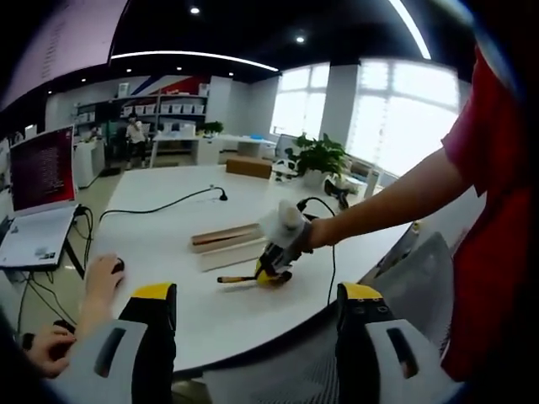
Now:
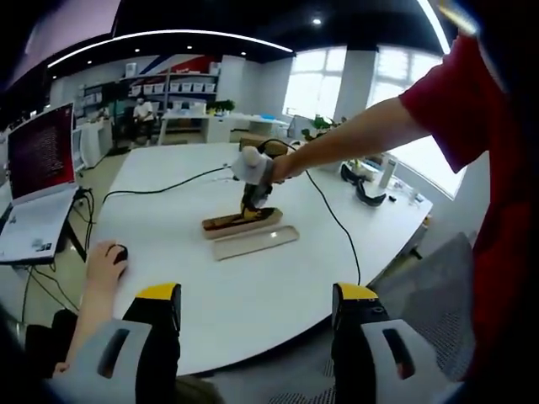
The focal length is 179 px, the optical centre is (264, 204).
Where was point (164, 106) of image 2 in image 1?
[155, 128]
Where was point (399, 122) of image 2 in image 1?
moved
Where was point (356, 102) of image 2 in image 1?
[340, 117]
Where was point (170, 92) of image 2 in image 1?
[161, 113]
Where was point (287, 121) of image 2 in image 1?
[274, 140]
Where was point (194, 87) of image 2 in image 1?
[183, 108]
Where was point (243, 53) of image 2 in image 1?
[231, 74]
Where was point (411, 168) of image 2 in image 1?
[398, 177]
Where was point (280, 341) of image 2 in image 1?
[263, 341]
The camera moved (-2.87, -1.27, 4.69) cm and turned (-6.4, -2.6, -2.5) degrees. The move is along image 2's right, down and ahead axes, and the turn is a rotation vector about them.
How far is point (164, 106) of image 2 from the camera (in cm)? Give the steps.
Same point in image 1: (155, 128)
Lens distortion: too large to triangulate
Estimated depth ≈ 436.0 cm
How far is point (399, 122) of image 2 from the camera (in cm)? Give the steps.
Same point in image 1: it moved, so can't triangulate
Estimated depth ≈ 22.0 cm
